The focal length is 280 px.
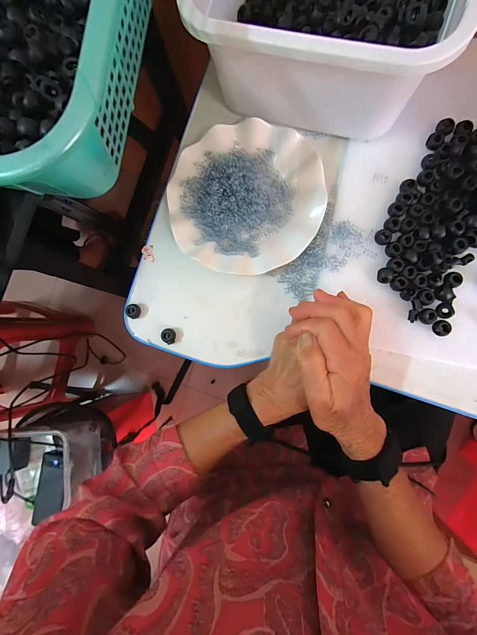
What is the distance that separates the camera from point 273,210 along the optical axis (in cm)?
34.5

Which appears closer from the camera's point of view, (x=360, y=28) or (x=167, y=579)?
(x=167, y=579)

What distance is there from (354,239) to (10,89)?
1.149 ft

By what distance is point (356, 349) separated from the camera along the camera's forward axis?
0.253 m

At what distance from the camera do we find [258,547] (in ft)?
0.847

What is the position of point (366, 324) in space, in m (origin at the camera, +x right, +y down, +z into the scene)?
(0.123, 0.006, 0.270)

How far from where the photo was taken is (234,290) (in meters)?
0.352

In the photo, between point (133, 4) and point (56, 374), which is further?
point (56, 374)

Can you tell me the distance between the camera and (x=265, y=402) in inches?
12.01

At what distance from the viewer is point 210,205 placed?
1.112ft

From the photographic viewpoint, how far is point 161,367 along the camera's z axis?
103.3cm

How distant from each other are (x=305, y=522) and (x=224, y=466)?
0.503 ft

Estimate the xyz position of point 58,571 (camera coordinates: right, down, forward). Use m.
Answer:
(-0.131, 0.185, 0.206)

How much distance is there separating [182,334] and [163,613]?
0.800 ft

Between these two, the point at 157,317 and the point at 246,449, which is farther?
the point at 246,449

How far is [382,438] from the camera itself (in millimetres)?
277

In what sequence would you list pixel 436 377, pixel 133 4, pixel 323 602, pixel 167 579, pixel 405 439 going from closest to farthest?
pixel 167 579 → pixel 323 602 → pixel 133 4 → pixel 436 377 → pixel 405 439

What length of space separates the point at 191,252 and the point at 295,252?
0.122 metres

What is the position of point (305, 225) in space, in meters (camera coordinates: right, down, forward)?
(0.079, -0.109, 0.334)

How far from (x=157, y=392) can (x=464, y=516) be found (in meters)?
0.974

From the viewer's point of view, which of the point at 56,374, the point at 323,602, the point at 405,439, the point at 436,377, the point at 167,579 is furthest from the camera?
the point at 56,374

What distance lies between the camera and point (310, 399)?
25.5 cm

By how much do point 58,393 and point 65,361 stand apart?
11.0 centimetres
